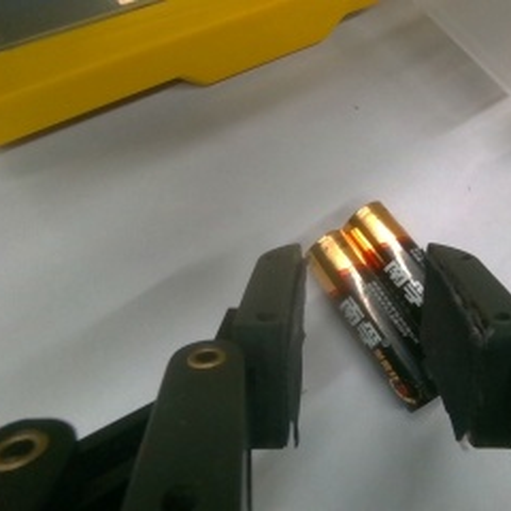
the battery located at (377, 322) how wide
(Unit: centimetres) roughly 1.3 centimetres
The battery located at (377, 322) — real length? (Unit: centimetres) Estimated 4.9 centimetres.
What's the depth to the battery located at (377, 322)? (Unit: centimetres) About 11.6 centimetres from the camera.
